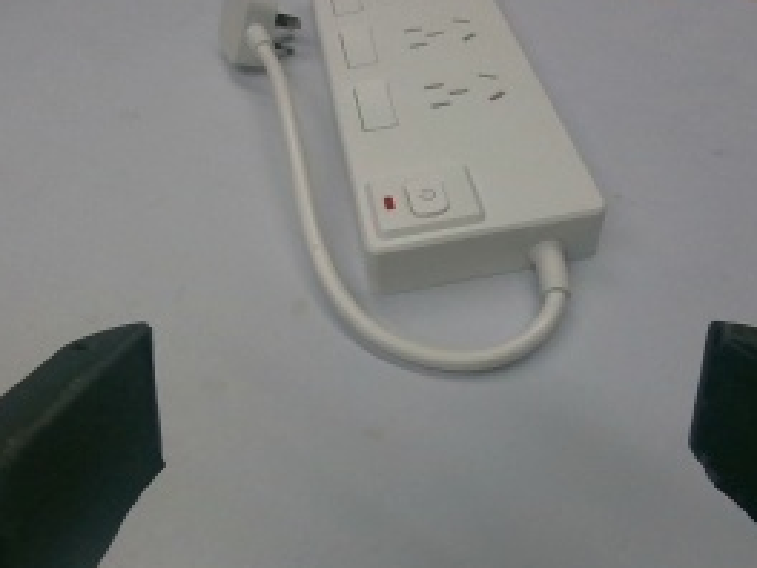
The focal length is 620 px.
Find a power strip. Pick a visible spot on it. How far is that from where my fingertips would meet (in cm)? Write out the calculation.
Where the fingertips would meet: pixel (414, 360), depth ≈ 11.2 cm
Power strip: pixel (471, 176), depth ≈ 22.8 cm
Forward = object depth - fingertip depth = 22.8 - 11.2 = 11.6 cm
Right of the fingertips ≈ 3.0 cm
Down from the fingertips ≈ -5.9 cm
Straight-line distance = √(forward² + right² + down²) = √(11.6² + 3.0² + (-5.9)²) = 13.4 cm
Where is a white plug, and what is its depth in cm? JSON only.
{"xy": [250, 4], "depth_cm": 29.5}
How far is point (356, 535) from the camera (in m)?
0.18
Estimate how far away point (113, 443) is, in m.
0.08
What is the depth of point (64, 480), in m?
0.07
